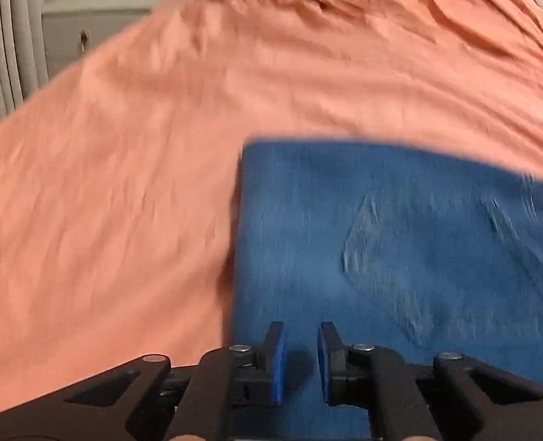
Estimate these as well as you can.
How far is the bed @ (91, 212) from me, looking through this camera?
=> Approximately 23.8 cm
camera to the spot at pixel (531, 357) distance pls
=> Approximately 16.7 cm
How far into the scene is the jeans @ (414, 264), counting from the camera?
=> Approximately 21.8 cm
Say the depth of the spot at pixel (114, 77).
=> Approximately 38.7 cm
